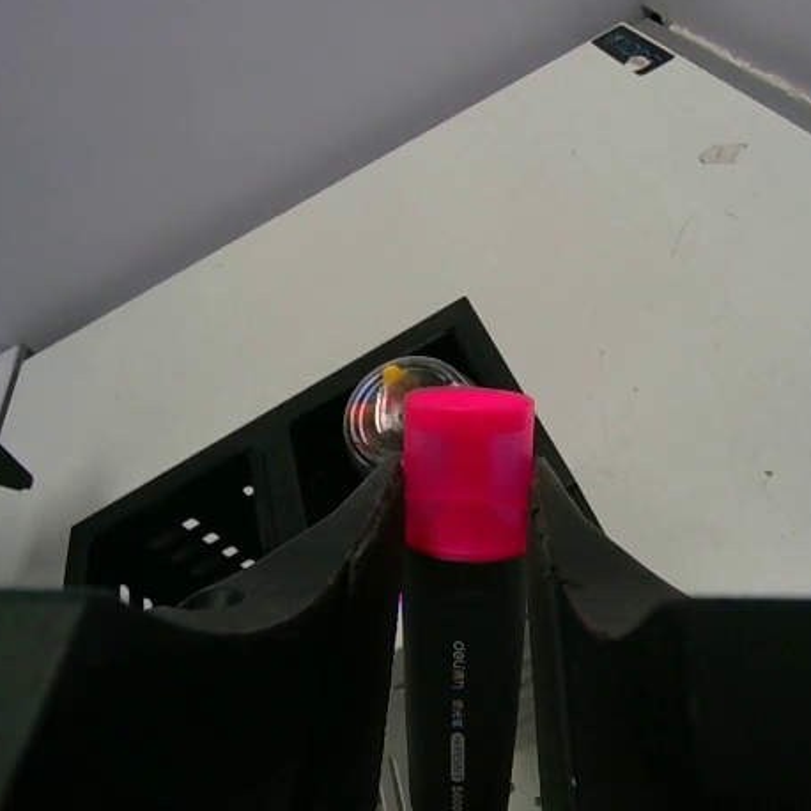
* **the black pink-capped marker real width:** 2.5cm
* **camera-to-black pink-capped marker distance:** 12.8cm
